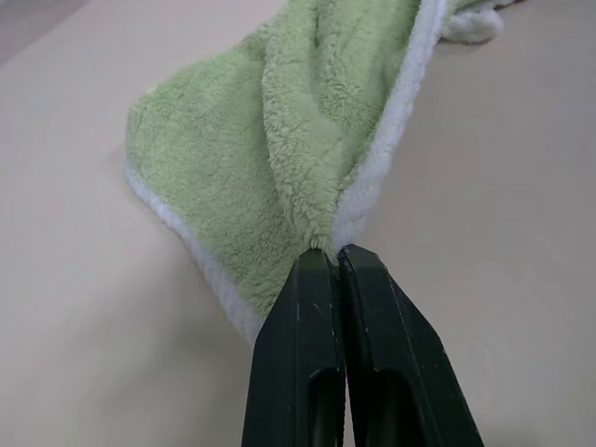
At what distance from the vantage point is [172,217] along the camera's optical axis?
16.2 centimetres

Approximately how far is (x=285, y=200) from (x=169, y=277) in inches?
3.07

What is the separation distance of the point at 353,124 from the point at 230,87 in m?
0.075

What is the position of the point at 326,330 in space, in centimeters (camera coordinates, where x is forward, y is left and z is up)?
(6.4, -0.5, -1.8)

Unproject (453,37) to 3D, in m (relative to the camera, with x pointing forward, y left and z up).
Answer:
(0.162, -0.069, 0.084)

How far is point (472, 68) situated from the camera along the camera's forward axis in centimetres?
15.5

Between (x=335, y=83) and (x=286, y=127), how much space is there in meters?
0.029

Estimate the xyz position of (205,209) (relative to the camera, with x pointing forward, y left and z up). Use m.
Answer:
(0.153, 0.039, 0.007)

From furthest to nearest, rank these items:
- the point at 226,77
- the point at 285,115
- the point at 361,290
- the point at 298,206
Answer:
1. the point at 226,77
2. the point at 285,115
3. the point at 298,206
4. the point at 361,290

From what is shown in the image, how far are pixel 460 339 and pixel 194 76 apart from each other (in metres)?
0.159

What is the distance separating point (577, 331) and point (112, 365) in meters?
0.162

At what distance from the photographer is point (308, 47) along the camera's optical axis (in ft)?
0.453

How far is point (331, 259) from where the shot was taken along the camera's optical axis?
0.087m

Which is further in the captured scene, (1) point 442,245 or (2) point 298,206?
(1) point 442,245

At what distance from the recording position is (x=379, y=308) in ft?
0.224

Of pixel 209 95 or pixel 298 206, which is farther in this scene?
pixel 209 95

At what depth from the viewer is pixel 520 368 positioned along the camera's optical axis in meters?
0.105

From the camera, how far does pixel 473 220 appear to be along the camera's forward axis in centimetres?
12.7

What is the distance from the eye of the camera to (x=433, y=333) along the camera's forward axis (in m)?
0.065

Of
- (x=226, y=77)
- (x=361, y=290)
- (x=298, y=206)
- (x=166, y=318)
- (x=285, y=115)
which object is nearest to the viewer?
(x=361, y=290)

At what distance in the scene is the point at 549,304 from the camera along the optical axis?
4.34 inches
